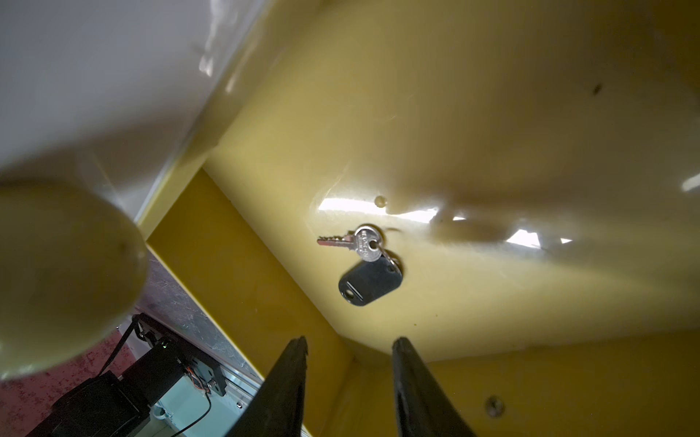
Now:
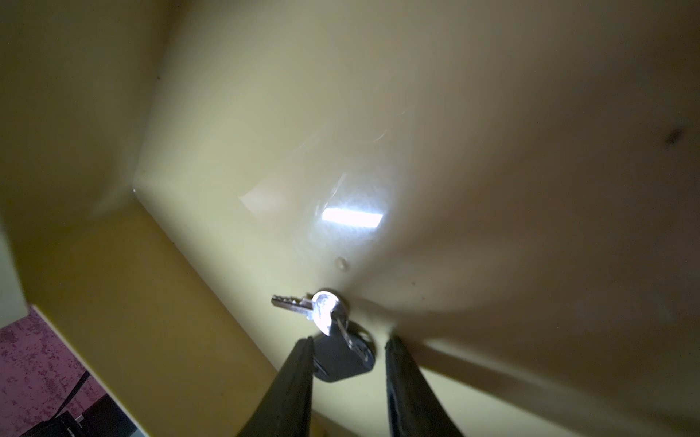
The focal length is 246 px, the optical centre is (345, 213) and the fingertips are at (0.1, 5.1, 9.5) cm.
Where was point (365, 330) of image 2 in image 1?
[396, 256]
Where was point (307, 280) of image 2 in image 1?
[350, 219]
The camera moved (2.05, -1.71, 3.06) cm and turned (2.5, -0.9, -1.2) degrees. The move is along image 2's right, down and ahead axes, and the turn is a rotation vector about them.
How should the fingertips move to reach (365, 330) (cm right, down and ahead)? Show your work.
In image 1: (396, 256)
Lens distortion: small
Without the rotation = (396, 256) rotated by (-2.5, 0.9, 1.2) degrees = (399, 268)
Shift in y = 268 − 330 = -62 px
Pixels from centre = 268 − 213 = 55 px
Depth = (focal length × move down − pixels from centre × move ahead) / shift = (246 × (-1.71) − 55 × 3.06) / (-62) = (-420.66 − 168.3) / (-62) = -588.96 / (-62) = 9.5 cm
Right of the camera ≈ 0.8 cm
Down from the camera ≈ 4.2 cm
From the fingertips = (right, down, depth) − fingertips = (0.8, 4.2, 9.5) − (0.1, 5.1, 9.5) = (0.7, -0.9, 0.0) cm
Between the fingers? yes
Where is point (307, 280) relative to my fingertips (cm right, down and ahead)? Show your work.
In image 1: (350, 219)
Lens distortion: small
Without the rotation = (350, 219) rotated by (-2.5, 0.9, 1.2) degrees = (354, 230)
Shift in y = 230 − 280 = -50 px
Pixels from centre = 230 − 213 = 17 px
Depth = (focal length × move down − pixels from centre × move ahead) / shift = (246 × (-1.71) − 17 × 3.06) / (-50) = (-420.66 − 52.02) / (-50) = -472.68 / (-50) = 9.5 cm
Right of the camera ≈ -1.5 cm
Down from the camera ≈ 2.4 cm
From the fingertips = (right, down, depth) − fingertips = (-1.5, 2.4, 9.5) − (0.1, 5.1, 9.5) = (-1.6, -2.7, 0.0) cm
Between the fingers? no
